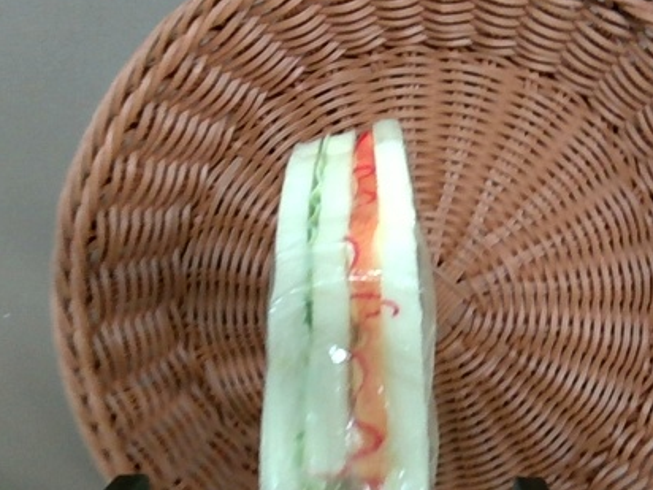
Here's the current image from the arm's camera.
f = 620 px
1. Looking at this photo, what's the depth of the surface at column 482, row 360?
0.271 meters.
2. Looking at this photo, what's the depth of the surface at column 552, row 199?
0.260 meters.
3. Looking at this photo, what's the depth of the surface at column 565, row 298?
0.263 meters.
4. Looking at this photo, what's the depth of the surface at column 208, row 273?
0.282 meters.
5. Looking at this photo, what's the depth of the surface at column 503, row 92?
0.261 meters.
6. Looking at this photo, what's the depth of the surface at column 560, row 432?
0.268 meters.
